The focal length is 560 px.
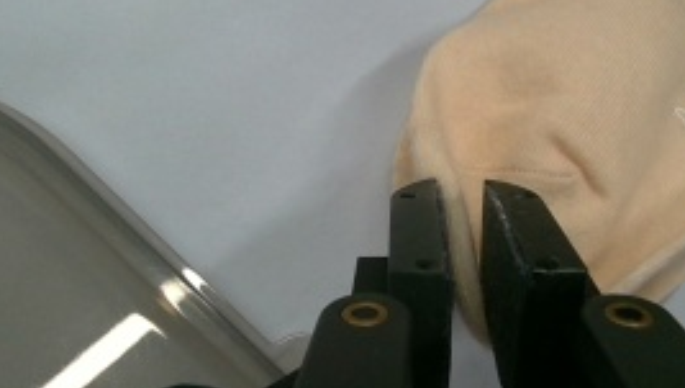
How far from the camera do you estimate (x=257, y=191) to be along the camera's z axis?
4.92 inches

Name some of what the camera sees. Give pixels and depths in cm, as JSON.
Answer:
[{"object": "pale peach fabric sock", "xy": [642, 80], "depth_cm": 11.8}, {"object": "white tabletop", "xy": [155, 29], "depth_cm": 13.8}]

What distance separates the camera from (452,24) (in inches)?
5.83

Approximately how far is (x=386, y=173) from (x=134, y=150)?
55mm

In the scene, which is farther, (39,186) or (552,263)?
(39,186)

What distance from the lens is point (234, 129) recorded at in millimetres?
130

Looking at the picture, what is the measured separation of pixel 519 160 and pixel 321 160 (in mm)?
47

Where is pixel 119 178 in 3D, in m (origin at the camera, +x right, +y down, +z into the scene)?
(-0.046, -0.003, 0.123)

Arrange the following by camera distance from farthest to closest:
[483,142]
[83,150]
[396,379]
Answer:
[83,150]
[483,142]
[396,379]

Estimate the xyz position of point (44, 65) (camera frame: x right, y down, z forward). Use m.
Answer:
(-0.065, -0.028, 0.132)

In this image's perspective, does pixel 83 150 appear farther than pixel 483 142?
Yes

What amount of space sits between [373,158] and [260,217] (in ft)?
0.096

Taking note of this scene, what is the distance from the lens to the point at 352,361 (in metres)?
0.063

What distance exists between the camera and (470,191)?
0.330ft

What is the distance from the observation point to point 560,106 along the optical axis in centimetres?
10.2

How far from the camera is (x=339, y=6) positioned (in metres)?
0.146

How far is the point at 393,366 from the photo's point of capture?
0.200ft
